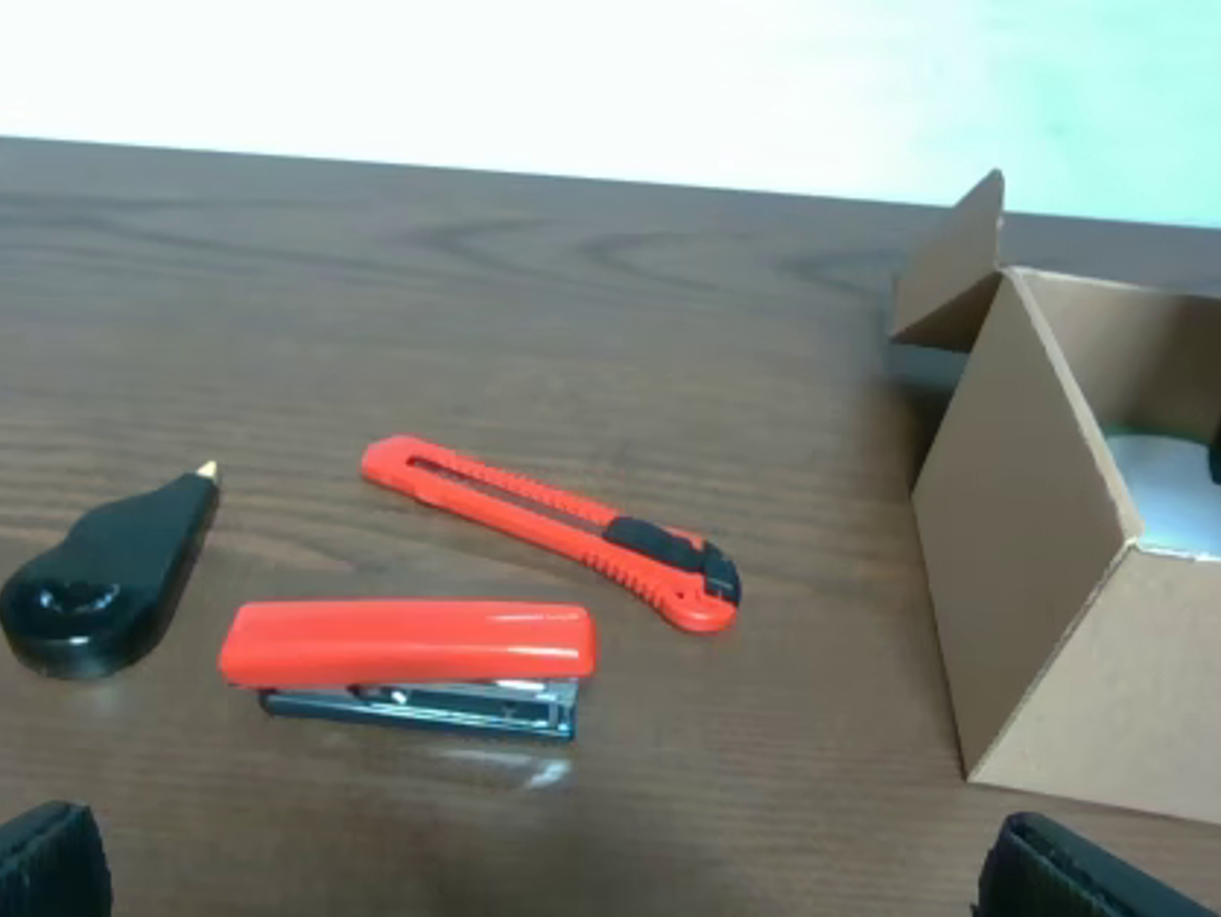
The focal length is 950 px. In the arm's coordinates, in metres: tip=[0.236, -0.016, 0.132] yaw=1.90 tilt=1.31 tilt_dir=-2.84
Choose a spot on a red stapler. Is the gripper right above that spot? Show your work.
Red stapler: at (410, 658)
Going straight down, the gripper lands: below the image
Offset right in the image ~ -0.026 m
Offset up in the image ~ 0.120 m
Image right, in the arm's axes = (cos(yaw), sin(yaw)) = (cos(1.90), sin(1.90)) = (-0.323, 0.946)
Image up, in the arm's axes = (-sin(yaw), cos(yaw)) = (-0.946, -0.323)
Move = offset right * image right + offset up * image up = -0.026 * (-0.323, 0.946) + 0.120 * (-0.946, -0.323) = (-0.105, -0.063) m
Goal = tip + move = (0.236, -0.016) + (-0.105, -0.063) = (0.131, -0.079) m
Distance to move = sqrt((-0.105)**2 + (-0.063)**2) = 0.122 m
Lined up (within 0.02 m)? 0.122 >= 0.02, so no
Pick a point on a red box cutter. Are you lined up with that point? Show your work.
Red box cutter: at (547, 532)
Going straight down, the gripper lands: below the image
Offset right in the image ~ 0.014 m
Offset up in the image ~ 0.198 m
Image right, in the arm's axes = (cos(yaw), sin(yaw)) = (cos(1.90), sin(1.90)) = (-0.323, 0.946)
Image up, in the arm's axes = (-sin(yaw), cos(yaw)) = (-0.946, -0.323)
Move = offset right * image right + offset up * image up = 0.014 * (-0.323, 0.946) + 0.198 * (-0.946, -0.323) = (-0.192, -0.051) m
Goal = tip + move = (0.236, -0.016) + (-0.192, -0.051) = (0.044, -0.067) m
Distance to move = sqrt((-0.192)**2 + (-0.051)**2) = 0.199 m
Lined up (within 0.02 m)? 0.199 >= 0.02, so no
